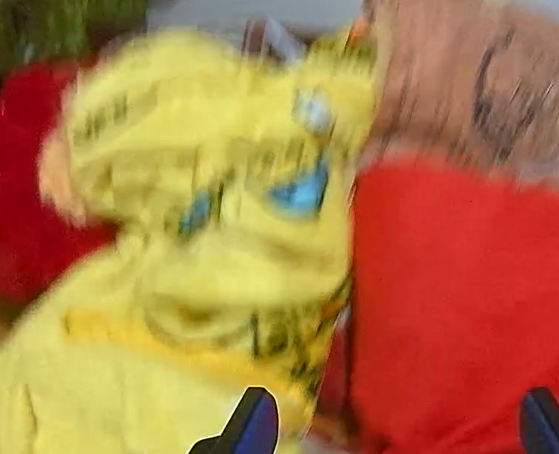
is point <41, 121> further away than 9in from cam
yes
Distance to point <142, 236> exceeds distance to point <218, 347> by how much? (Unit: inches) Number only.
3.9
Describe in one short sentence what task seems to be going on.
The gripper seems to be approaching a pile of colorful cloth items, perhaps to pick one up or sort them.
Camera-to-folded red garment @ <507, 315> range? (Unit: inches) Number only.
10.3
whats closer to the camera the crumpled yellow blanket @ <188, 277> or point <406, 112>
crumpled yellow blanket @ <188, 277>
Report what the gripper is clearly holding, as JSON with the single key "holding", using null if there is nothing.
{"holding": null}
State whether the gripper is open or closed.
Open
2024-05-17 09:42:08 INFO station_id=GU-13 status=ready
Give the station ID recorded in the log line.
GU-13
